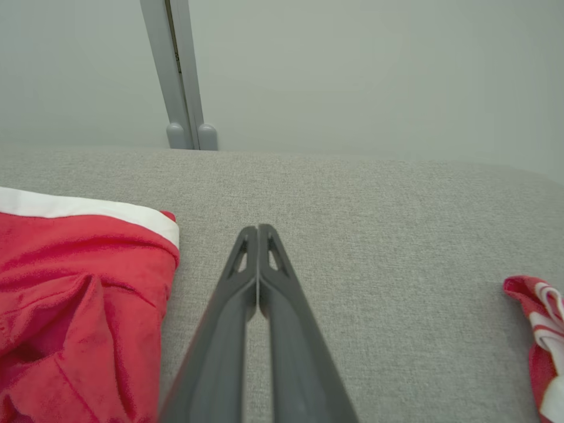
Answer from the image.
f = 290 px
Operator: Distance of point (127, 355) from camera < 30 cm? (yes/no)
Robot: Yes.
Operator: What's the range from the camera to the pale wall at (399, 70)? Use a full sentence.
Robot: The depth of the pale wall at (399, 70) is 52.2 cm.
Operator: Guess how far point (154, 295) is from the lens. Use a full sentence.
Robot: Point (154, 295) appears at a camera distance of 15.6 cm.
Operator: Need the closer of the grey upright strip at (178, 70) and point (88, 222) to the camera. Use a full sentence.
Robot: Out of the grey upright strip at (178, 70) and point (88, 222), closest to the camera is point (88, 222).
Operator: how far away is the pale wall at (399, 70) from the grey upright strip at (178, 70)
Use a full sentence.
Robot: distance from the grey upright strip at (178, 70) to the pale wall at (399, 70) is roughly 39.4 cm
Operator: What depth does the camera see point (425, 205) at? Use a full sentence.
Robot: Point (425, 205) is at a depth of 28.6 cm.
Operator: Am I right that point (144, 353) is closer to the camera than point (284, 110), or not? (yes/no)
Robot: Yes.
Operator: If you measured straight from point (284, 110) to point (154, 295) with a ruler, what would you get? Use a full sentence.
Robot: Point (284, 110) and point (154, 295) are 49.3 cm apart.
